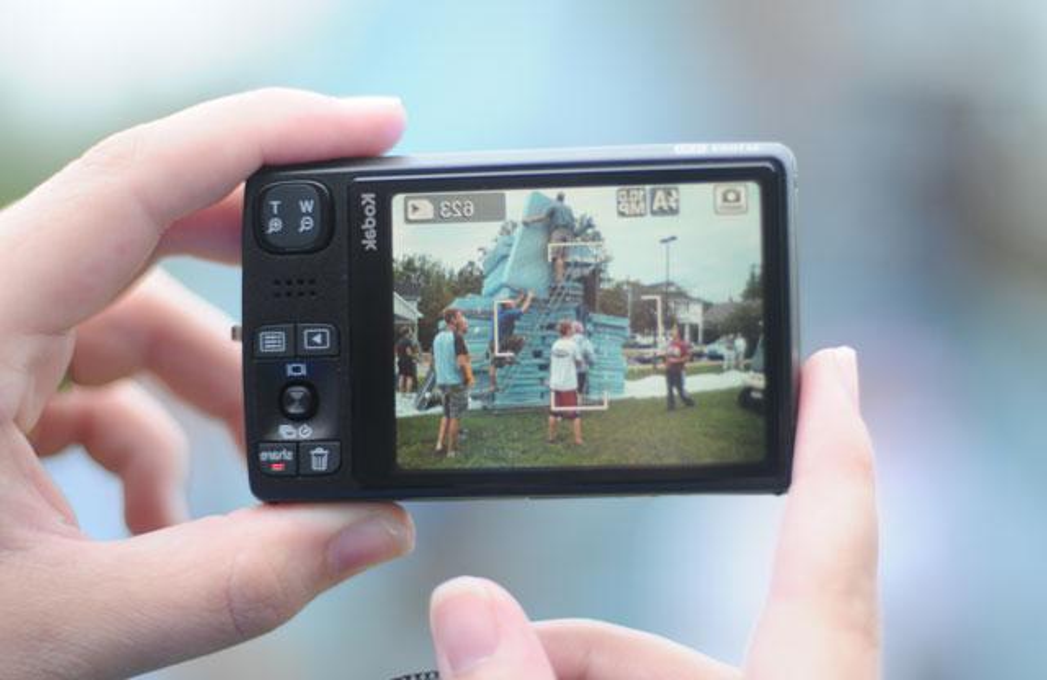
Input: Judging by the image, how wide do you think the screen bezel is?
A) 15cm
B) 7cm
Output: B
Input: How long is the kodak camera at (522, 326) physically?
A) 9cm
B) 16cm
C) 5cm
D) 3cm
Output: A
